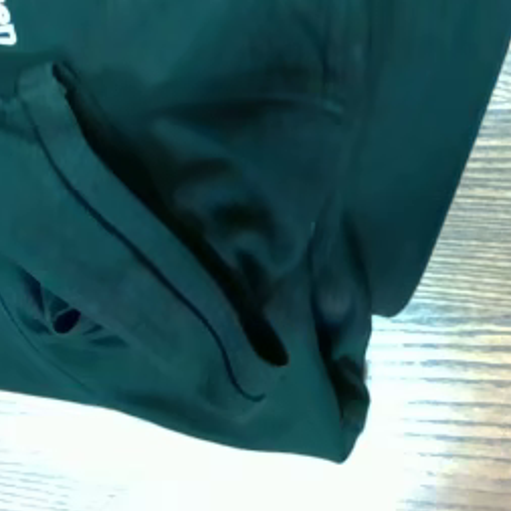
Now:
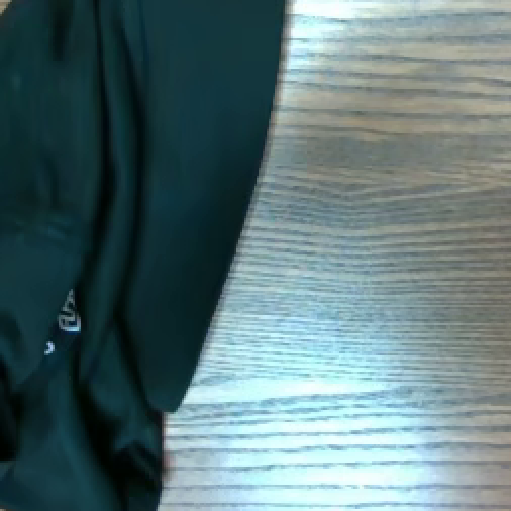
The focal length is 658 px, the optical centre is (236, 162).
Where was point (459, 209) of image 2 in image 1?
[492, 125]
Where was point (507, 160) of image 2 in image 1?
out of view
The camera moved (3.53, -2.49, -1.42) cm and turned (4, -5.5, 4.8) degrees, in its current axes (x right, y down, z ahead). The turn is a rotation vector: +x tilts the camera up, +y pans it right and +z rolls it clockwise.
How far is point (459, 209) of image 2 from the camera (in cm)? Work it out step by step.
Same point in image 1: (492, 125)
Lens distortion: small
Without the rotation = (492, 125) rotated by (-4, 5.5, -4.8) degrees = (565, 145)
Parallax in x = 565 - 459 = 106 px
Pixels from centre = 565 - 236 = 329 px
Depth = (focal length × move right - pixels from centre × move ahead) / parallax = (658 × 3.53 - 329 × (-1.42)) / 106 = (2322.74 - (-467.18)) / 106 = 2789.92 / 106 = 26.3 cm
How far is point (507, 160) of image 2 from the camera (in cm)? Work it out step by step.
Same point in image 1: out of view, so can't triangulate
Depth ≈ 25.5 cm
